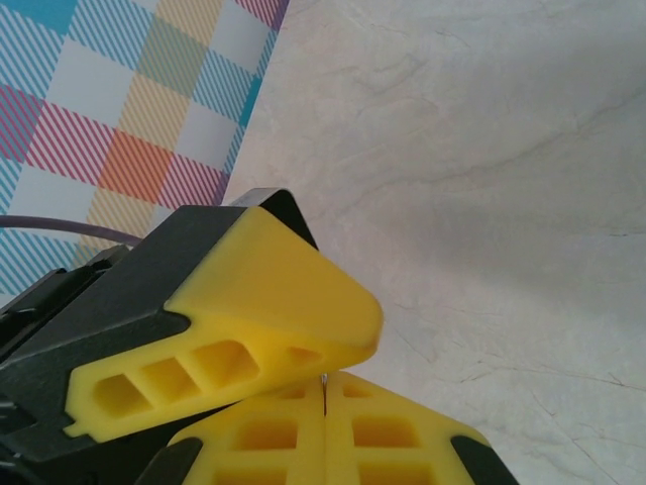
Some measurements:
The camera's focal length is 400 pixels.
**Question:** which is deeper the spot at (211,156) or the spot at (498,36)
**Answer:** the spot at (211,156)

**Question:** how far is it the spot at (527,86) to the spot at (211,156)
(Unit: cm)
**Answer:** roughly 50.7 centimetres

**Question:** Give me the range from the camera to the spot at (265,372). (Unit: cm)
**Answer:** roughly 7.4 centimetres

